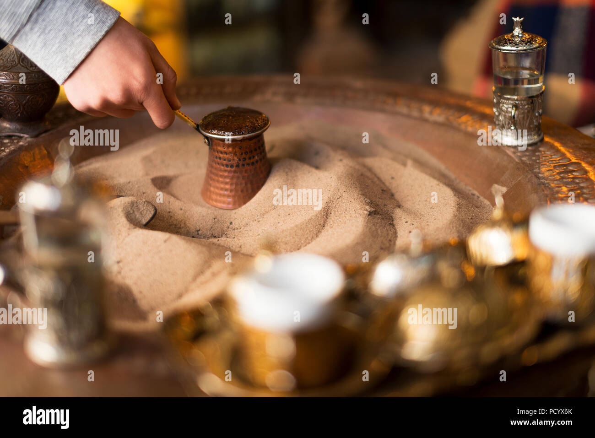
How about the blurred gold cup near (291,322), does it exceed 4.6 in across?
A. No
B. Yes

A. No

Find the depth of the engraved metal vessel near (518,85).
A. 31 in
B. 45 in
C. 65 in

A. 31 in

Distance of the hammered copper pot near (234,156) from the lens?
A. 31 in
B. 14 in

A. 31 in

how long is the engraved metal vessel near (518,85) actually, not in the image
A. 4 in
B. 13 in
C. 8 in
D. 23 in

A. 4 in

